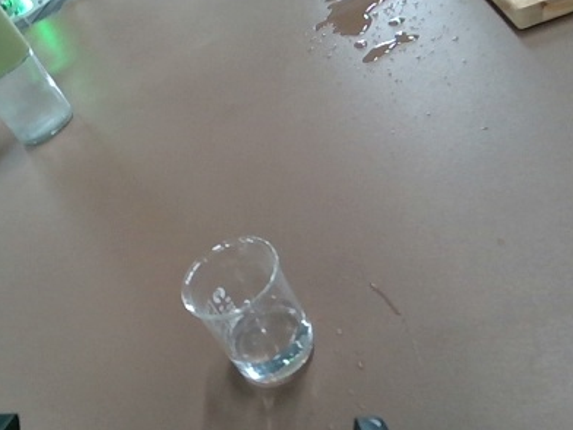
object length the cup near (240, 322) ... 0.07 m.
breadth of the cup near (240, 322) ... 0.04 m.
estimated depth of the cup near (240, 322) ... 0.25 m.
